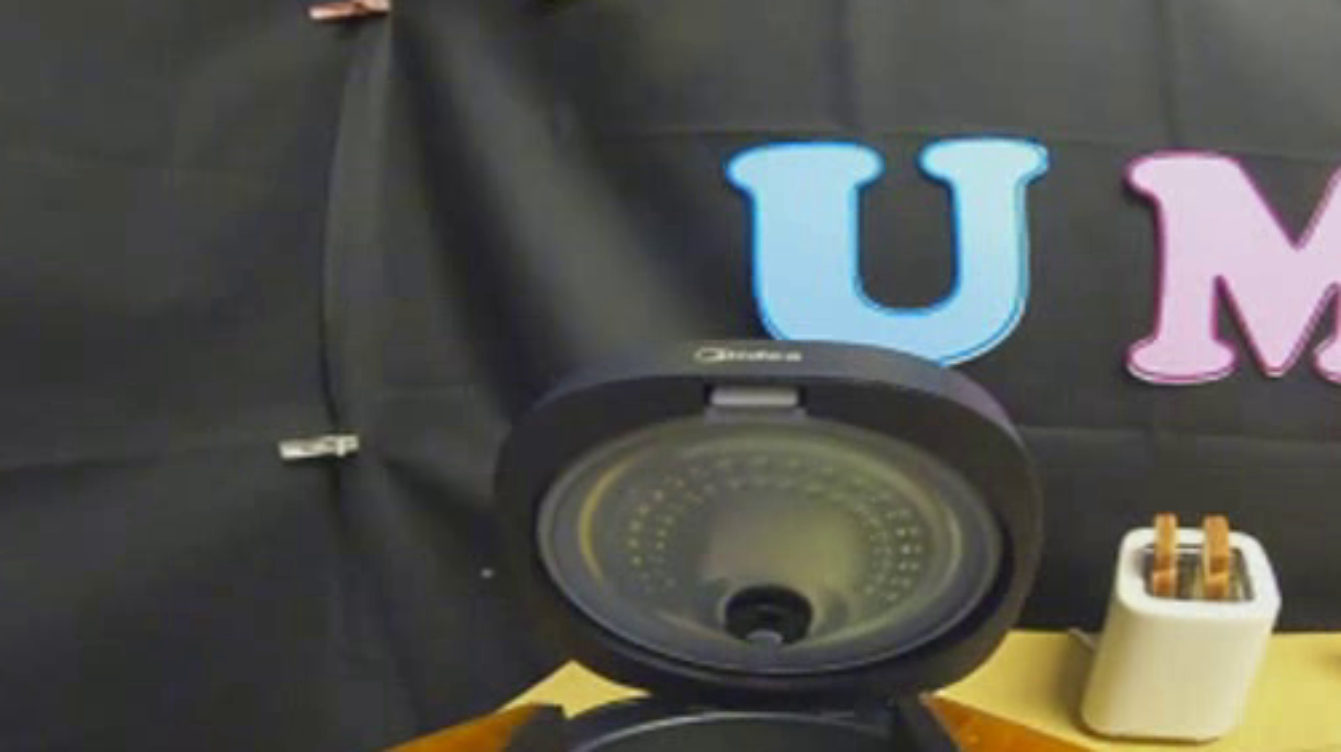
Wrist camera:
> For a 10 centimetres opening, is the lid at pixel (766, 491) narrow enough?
No
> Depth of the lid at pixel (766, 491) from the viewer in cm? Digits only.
37.4
